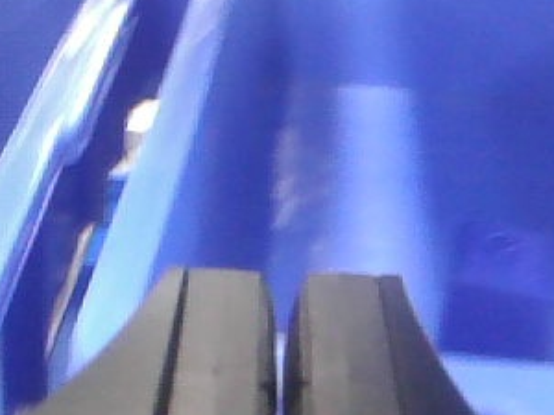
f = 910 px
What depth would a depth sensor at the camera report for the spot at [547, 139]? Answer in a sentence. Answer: In this image, the depth of the spot at [547, 139] is roughly 659 millimetres.
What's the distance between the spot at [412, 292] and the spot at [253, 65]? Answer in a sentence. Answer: The vector from the spot at [412, 292] to the spot at [253, 65] has a length of 169 millimetres.
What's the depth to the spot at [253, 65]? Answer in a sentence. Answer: Looking through the camera, the spot at [253, 65] is about 565 millimetres away.
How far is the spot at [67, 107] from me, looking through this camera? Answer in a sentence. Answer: From the look of it, the spot at [67, 107] is 363 millimetres from the camera.
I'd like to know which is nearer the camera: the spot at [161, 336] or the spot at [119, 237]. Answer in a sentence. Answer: From the camera's viewpoint, the closer of the spot at [161, 336] and the spot at [119, 237] is the spot at [161, 336].
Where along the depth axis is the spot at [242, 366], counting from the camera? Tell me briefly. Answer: The spot at [242, 366] sits 102 millimetres from the camera.
